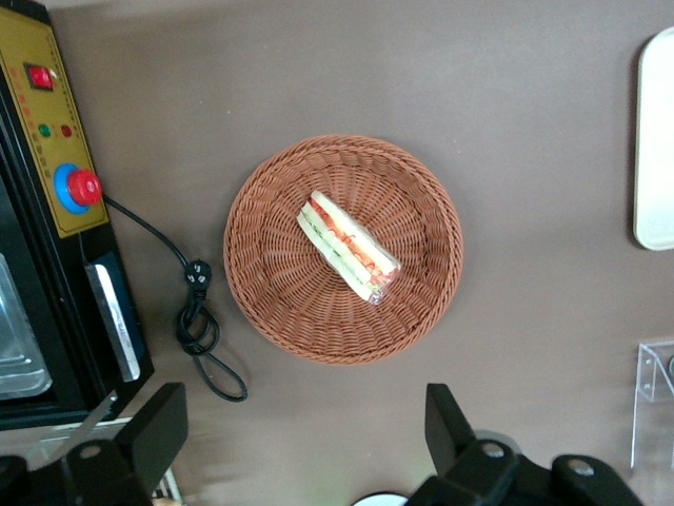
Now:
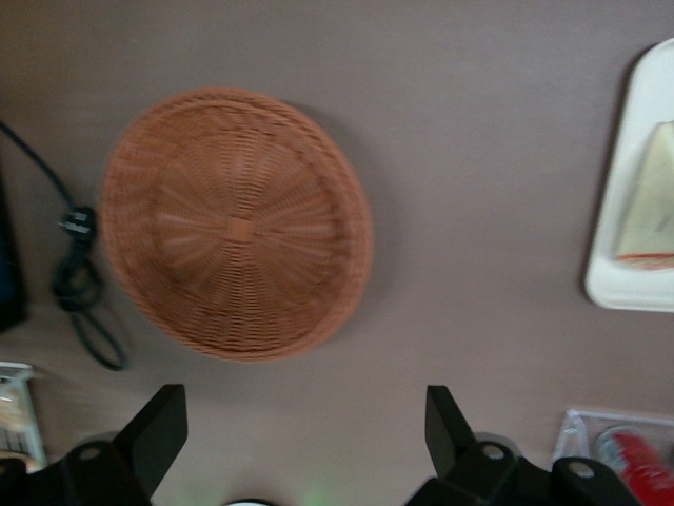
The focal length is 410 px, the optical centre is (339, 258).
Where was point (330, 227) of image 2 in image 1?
[418, 231]
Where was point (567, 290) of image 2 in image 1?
[619, 243]
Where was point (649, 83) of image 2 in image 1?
[653, 65]
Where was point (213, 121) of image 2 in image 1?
[310, 165]
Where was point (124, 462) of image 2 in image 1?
on the gripper
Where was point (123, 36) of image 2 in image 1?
[218, 111]
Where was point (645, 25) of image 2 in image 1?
[641, 23]
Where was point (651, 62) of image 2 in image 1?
[652, 49]
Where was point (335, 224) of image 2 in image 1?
[423, 228]
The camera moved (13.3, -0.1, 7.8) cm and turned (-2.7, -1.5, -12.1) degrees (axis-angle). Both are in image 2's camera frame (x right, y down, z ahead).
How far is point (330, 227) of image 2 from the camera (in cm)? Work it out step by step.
Same point in image 1: (418, 231)
Lens distortion: small
Without the rotation = (418, 231) rotated by (2.7, 1.5, 12.1) degrees = (435, 230)
Disparity in x = 435 - 330 = 105 px
Pixels from centre = 435 - 339 = 96 px
Depth = (focal length · move right - pixels from centre · move ahead) / disparity = (410 · 13.3 - 96 · 7.8) / 105 = (5453 - 748.8) / 105 = 4704.2 / 105 = 44.8 cm
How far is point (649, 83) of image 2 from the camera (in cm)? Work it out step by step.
Same point in image 1: (653, 65)
Lens distortion: small
Without the rotation = (653, 65) rotated by (2.7, 1.5, 12.1) degrees = (714, 111)
Disparity in x = 714 - 649 = 65 px
Pixels from centre = 714 - 339 = 375 px
Depth = (focal length · move right - pixels from centre · move ahead) / disparity = (410 · 13.3 - 375 · 7.8) / 65 = (5453 - 2925) / 65 = 2528 / 65 = 38.9 cm
